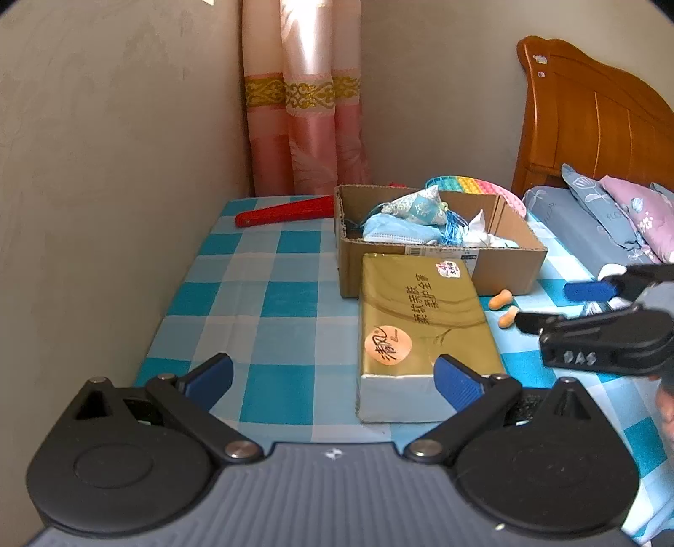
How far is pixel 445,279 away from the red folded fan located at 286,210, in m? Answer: Roughly 0.287 m in a straight line.
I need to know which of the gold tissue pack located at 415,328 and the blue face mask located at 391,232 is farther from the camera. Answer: the blue face mask
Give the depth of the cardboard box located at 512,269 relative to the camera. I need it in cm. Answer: About 29.5 cm.
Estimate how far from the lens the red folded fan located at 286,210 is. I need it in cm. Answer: About 45.8 cm from the camera.
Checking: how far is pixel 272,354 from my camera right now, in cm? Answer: Roughly 26.5 cm.
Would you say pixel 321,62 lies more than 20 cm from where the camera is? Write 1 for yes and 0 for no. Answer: 1
